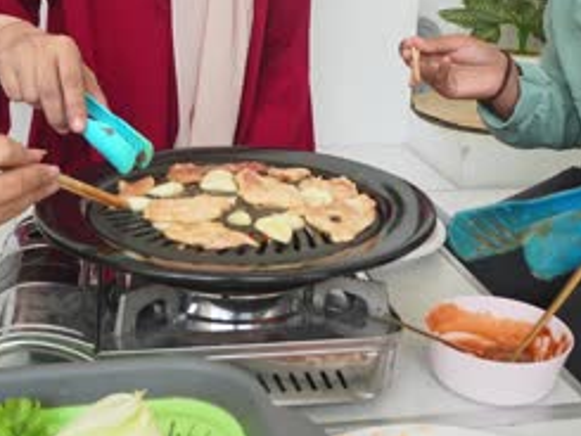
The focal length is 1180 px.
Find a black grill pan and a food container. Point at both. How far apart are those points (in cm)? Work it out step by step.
Black grill pan: pixel (245, 261), depth ~ 93.1 cm
Food container: pixel (499, 370), depth ~ 92.3 cm
Gap in the image plane ~ 21.5 cm
Depth gap = 93.1 - 92.3 = 0.8 cm
Straight-line distance = sqrt(gap in the image plane**2 + depth gap**2) = sqrt(21.5**2 + 0.8**2) = 21.5 cm
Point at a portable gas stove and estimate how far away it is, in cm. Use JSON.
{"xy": [205, 292], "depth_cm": 90.5}
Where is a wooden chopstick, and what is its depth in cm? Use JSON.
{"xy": [60, 178], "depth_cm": 92.2}
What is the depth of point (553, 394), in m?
0.959
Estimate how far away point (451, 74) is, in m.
1.388
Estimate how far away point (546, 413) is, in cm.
93.5
